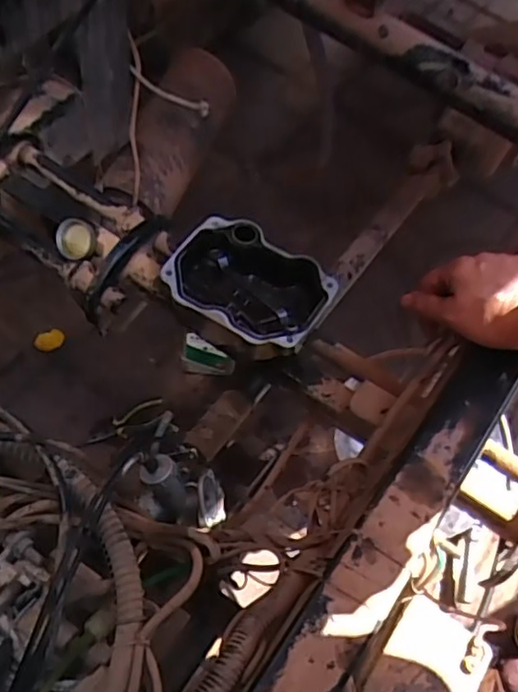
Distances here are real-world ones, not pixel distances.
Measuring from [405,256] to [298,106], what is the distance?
18.59 inches

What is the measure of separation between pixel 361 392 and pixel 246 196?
840mm

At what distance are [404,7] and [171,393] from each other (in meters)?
1.352

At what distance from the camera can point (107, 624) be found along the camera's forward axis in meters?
0.497

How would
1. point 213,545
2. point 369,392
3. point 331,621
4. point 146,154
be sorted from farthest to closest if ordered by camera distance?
point 146,154, point 369,392, point 213,545, point 331,621

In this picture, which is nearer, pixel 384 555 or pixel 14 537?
pixel 384 555

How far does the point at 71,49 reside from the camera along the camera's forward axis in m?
0.819

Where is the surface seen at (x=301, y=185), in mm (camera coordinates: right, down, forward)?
(92, -338, 1419)

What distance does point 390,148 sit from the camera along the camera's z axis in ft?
4.977

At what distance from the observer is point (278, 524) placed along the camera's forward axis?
0.985 meters

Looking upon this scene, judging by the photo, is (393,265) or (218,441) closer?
(218,441)

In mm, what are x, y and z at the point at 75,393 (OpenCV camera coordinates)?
(-310, 85, 1044)

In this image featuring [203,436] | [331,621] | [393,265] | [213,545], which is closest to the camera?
[331,621]

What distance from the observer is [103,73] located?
91.1 centimetres

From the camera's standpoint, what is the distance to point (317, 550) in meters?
0.465

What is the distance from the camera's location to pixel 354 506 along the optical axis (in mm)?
506

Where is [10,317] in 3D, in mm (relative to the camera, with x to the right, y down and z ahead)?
(-448, -44, 1129)

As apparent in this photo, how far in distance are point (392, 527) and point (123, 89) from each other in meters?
0.792

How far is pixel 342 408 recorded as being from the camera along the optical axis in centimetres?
61.2

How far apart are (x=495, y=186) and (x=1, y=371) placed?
1053mm

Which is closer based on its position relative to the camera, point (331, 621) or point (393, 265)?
point (331, 621)

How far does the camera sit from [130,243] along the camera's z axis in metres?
0.667

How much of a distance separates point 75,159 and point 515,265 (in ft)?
2.243
